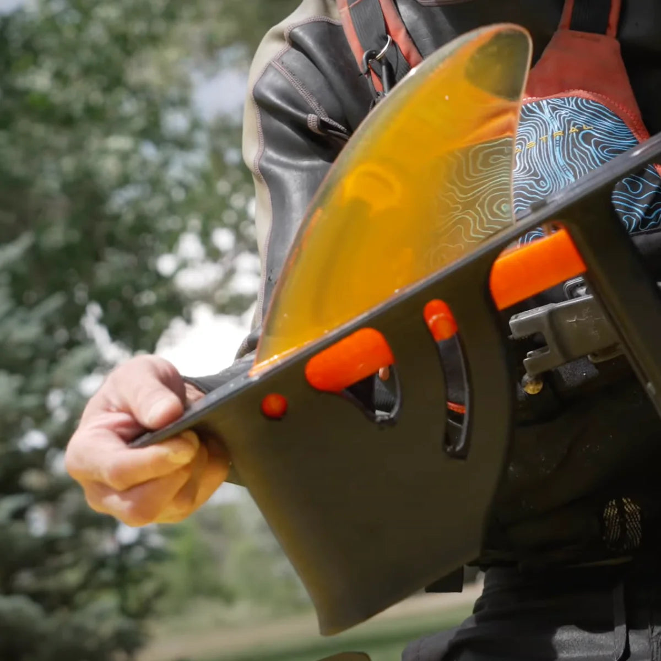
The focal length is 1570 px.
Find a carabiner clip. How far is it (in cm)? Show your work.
Location: (384, 69)
Edges: (380, 99), (386, 35)
Apparent size = √((386 − 380)² + (99 − 35)²) = 64 px
True size ≈ 5.4 cm
Distance = focal length × true size / apparent size = 1570 × 5.4 / 64 = 132.5 cm
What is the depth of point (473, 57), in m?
0.89
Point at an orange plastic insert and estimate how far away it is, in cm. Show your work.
Location: (406, 191)
Edges: (258, 371), (527, 36)
Apparent size = √((527 − 258)² + (371 − 36)²) = 430 px
True size ≈ 25.6 cm
Distance = focal length × true size / apparent size = 1570 × 25.6 / 430 = 93.5 cm
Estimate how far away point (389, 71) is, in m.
1.29
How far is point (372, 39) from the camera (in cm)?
131.8
